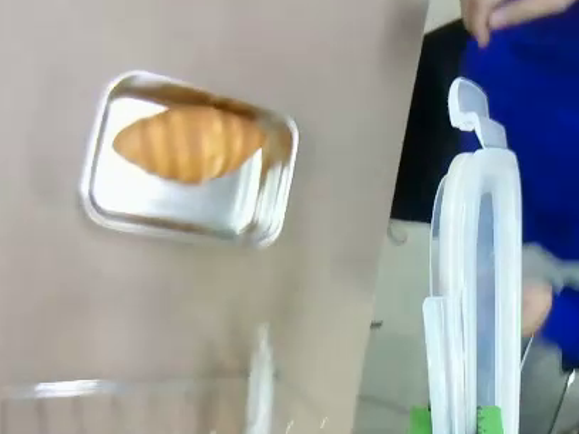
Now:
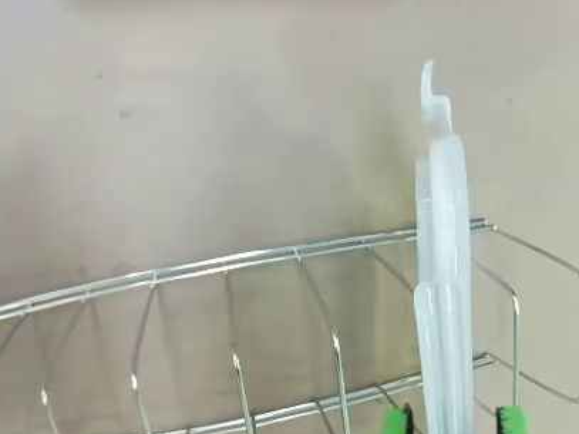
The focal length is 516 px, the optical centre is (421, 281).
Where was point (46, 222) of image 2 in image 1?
[56, 348]
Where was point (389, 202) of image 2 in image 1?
[232, 362]
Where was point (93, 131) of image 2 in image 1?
[89, 305]
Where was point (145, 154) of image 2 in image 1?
[116, 323]
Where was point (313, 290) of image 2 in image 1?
[189, 403]
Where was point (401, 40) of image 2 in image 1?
[250, 279]
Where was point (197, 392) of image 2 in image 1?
out of view
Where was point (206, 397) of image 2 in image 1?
out of view
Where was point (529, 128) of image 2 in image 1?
[311, 328]
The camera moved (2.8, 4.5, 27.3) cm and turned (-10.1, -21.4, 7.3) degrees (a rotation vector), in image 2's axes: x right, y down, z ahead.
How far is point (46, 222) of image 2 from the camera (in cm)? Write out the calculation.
Match in image 1: (56, 348)
Lens distortion: too large to triangulate
Depth by eye ≈ 21.1 cm
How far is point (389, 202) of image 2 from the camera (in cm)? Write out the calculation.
Match in image 1: (232, 362)
Lens distortion: too large to triangulate
Depth by eye ≈ 27.6 cm
